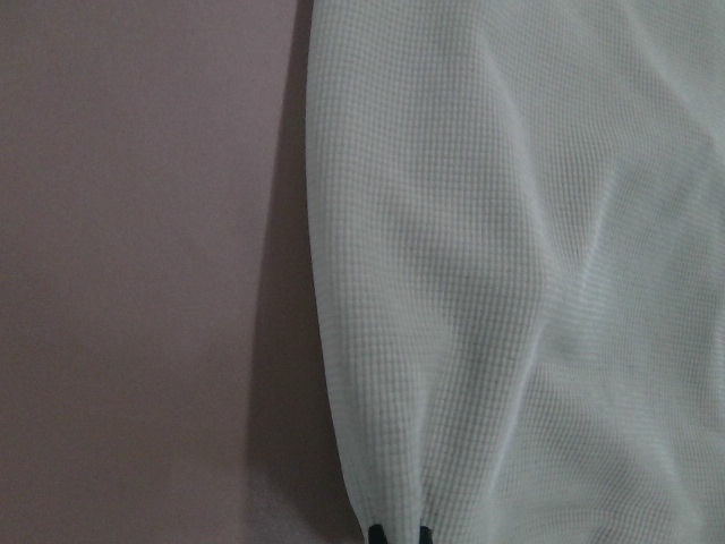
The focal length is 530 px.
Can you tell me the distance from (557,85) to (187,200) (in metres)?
0.153

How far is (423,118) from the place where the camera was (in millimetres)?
181

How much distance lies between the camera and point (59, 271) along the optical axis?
0.143 m

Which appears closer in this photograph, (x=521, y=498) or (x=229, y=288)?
(x=229, y=288)

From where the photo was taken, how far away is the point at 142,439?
14.9 cm

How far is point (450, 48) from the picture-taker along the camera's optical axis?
186 mm

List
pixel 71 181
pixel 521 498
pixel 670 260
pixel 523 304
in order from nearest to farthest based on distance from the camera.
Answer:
pixel 71 181, pixel 523 304, pixel 521 498, pixel 670 260

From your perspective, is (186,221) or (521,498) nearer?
(186,221)

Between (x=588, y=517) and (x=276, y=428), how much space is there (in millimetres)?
130

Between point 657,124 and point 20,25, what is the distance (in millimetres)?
241

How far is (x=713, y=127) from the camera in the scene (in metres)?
0.249

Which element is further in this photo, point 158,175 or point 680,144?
point 680,144

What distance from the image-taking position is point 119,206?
0.490ft

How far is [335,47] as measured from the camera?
17.1cm

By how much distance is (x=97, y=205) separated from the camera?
5.80 inches

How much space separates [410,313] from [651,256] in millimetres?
132

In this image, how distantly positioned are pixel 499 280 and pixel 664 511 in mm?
137

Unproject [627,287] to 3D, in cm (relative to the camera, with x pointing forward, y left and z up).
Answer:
(22.3, -11.2, -0.5)

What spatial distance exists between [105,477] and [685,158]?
26.2 cm

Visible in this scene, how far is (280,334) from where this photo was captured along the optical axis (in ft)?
0.544

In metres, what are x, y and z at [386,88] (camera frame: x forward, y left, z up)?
(0.178, -0.008, 0.063)

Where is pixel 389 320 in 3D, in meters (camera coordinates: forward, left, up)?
(0.153, -0.008, -0.013)

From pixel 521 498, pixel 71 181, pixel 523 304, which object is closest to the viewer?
pixel 71 181
